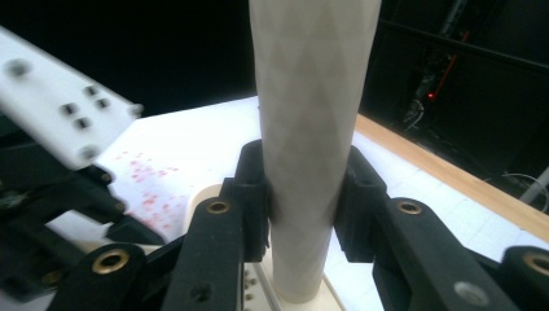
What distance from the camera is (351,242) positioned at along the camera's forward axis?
0.081 metres

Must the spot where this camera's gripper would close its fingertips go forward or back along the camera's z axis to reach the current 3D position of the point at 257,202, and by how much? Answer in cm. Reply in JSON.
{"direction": "back", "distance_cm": 3.5}

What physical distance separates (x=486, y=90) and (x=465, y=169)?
445mm

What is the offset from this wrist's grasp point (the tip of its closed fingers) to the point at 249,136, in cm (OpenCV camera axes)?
(-4.2, -3.2, 27.1)

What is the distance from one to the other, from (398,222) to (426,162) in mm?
412

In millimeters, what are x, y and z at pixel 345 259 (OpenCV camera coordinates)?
(61, 90, 241)

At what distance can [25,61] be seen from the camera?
0.335ft

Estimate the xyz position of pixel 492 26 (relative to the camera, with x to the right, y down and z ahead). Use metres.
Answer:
(1.126, -0.663, 1.440)

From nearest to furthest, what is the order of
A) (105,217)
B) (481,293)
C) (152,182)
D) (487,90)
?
(481,293) < (105,217) < (152,182) < (487,90)

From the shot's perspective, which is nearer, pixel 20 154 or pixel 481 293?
pixel 481 293

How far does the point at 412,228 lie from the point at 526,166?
1.713 metres

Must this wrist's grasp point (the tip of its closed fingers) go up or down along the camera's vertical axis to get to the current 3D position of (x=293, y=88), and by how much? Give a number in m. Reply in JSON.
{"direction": "up", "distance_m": 0.020}

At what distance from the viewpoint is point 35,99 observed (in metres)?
0.102

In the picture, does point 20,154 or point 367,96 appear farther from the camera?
point 367,96

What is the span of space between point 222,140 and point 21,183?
0.254m

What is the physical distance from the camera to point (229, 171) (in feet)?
1.040

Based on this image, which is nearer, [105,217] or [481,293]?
[481,293]

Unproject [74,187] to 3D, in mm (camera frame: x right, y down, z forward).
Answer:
(-118, 19, 165)

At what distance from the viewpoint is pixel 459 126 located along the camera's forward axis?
1625 millimetres

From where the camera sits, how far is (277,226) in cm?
9.1

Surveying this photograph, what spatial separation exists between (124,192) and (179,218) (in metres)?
0.065

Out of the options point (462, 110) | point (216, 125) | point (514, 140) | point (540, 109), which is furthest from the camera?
point (462, 110)

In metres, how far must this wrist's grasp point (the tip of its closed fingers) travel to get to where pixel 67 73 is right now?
0.107

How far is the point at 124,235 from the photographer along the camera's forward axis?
0.623 ft

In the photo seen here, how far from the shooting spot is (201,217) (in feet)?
0.222

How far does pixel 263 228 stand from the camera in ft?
0.268

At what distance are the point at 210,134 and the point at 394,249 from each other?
0.337 meters
